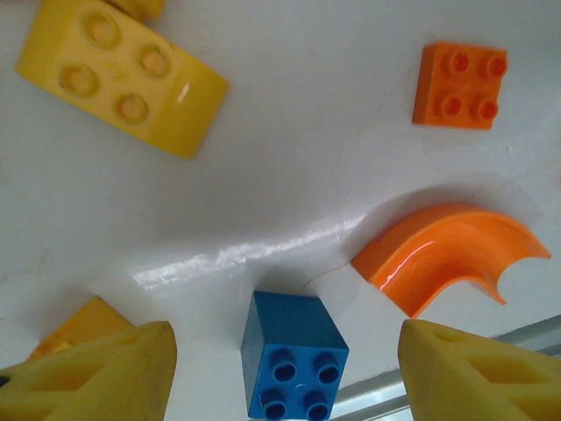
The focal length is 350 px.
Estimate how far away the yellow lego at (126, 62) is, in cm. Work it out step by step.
Actual size ≈ 3.0 cm
Opposite edges: (98, 116), (145, 27)
Apparent size = √((145 - 98)² + (116 - 27)²) = 101 px
Depth = focal length · actual size / apparent size = 350 · 3.0 / 101 = 10.4 cm
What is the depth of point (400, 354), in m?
0.09
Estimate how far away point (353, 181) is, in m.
0.15
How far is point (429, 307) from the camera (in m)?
0.17
